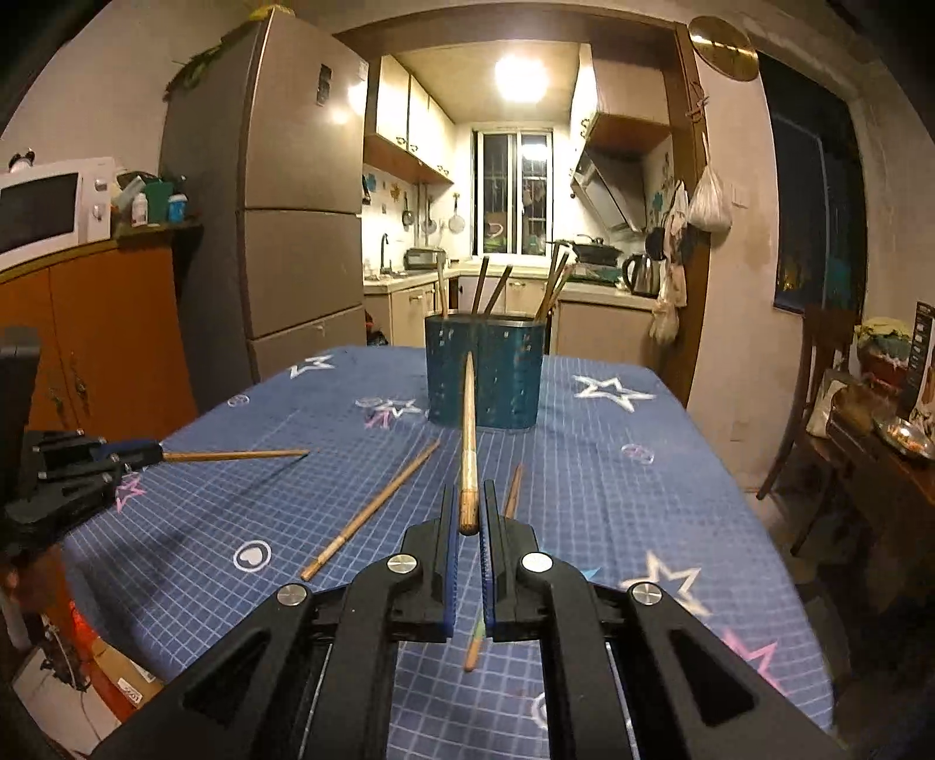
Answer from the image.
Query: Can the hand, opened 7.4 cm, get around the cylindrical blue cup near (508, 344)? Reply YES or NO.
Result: NO
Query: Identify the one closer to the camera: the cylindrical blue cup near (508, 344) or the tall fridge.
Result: the cylindrical blue cup
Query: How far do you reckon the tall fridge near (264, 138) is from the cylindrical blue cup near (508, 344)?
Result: 88.5 cm
